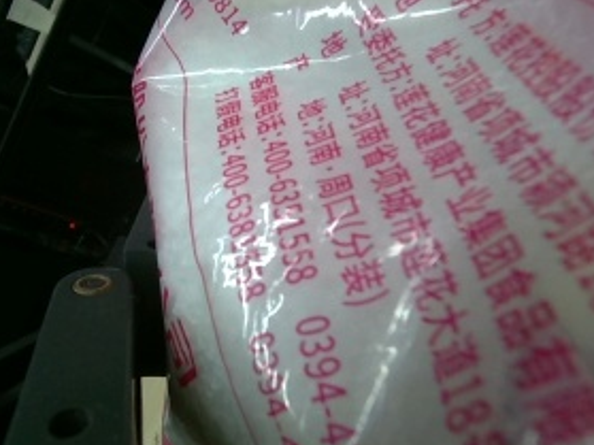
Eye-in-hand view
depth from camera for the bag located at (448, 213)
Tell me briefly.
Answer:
Roughly 2.5 in from the viewpoint.
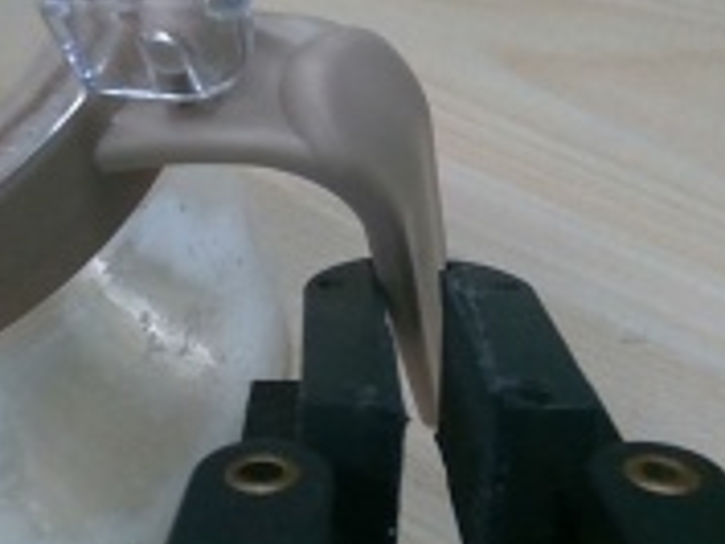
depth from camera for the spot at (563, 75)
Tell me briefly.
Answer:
Roughly 8.0 in from the viewpoint.
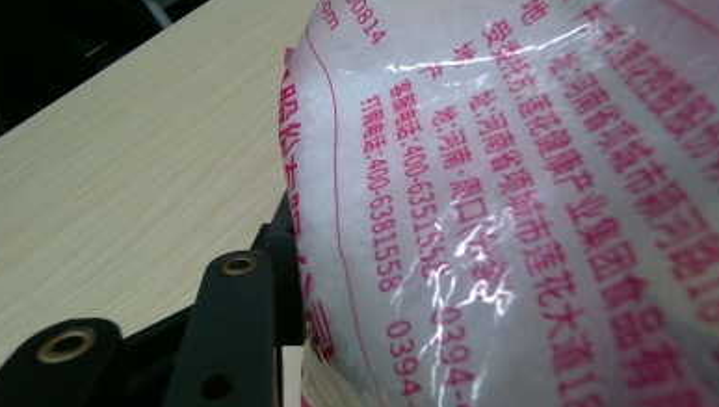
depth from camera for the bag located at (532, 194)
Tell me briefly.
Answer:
Roughly 2.5 in from the viewpoint.
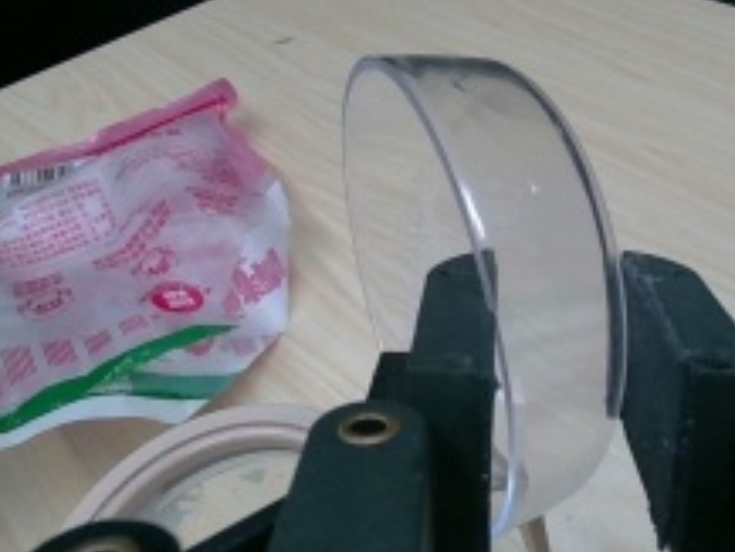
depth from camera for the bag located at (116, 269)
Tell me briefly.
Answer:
Roughly 13.0 in from the viewpoint.
